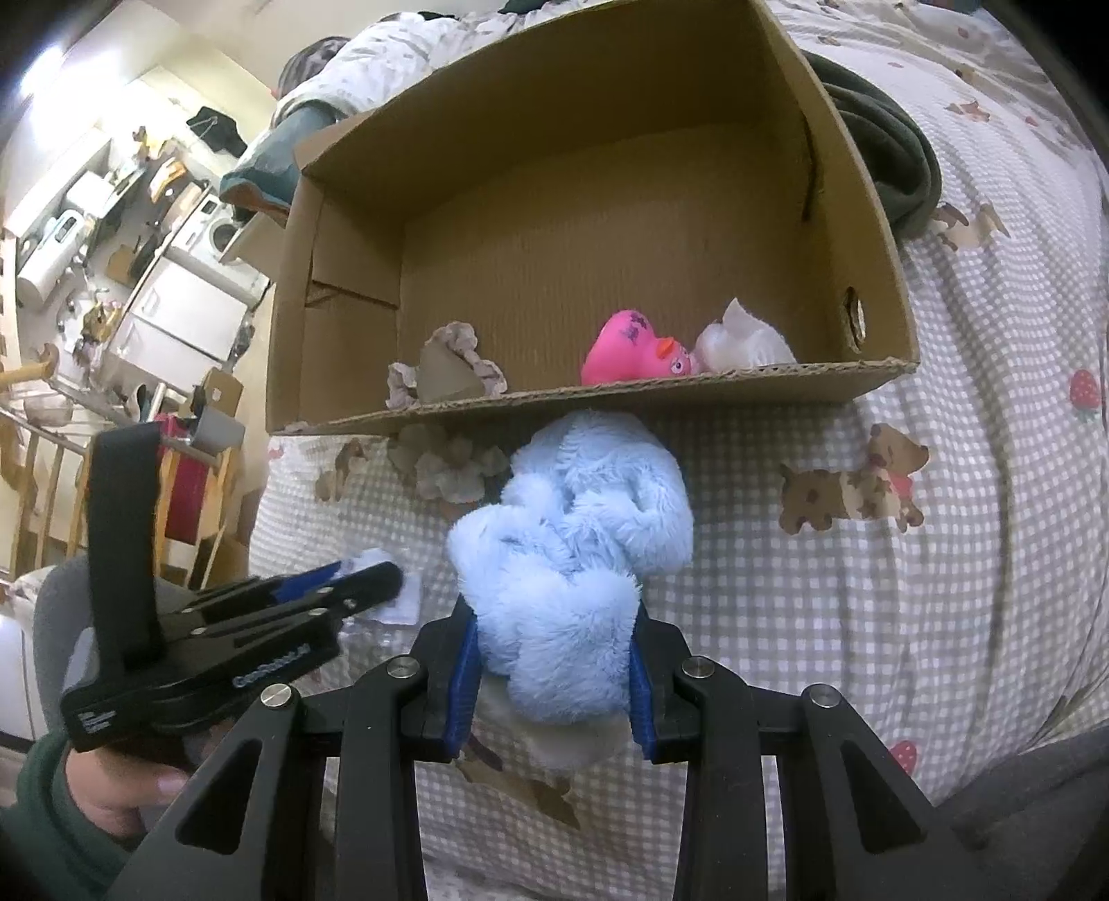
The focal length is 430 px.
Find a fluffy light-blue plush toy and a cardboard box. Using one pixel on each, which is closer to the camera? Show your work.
Fluffy light-blue plush toy: at (590, 511), depth: about 11.3 cm
Cardboard box: at (660, 157), depth: about 18.6 cm
Compare the depths: 11.3 < 18.6
Closer: fluffy light-blue plush toy
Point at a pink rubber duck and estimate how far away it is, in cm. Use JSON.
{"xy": [625, 351], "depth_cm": 16.4}
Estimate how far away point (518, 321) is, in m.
0.231
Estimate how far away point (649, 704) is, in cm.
7.2
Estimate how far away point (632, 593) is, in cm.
10.1
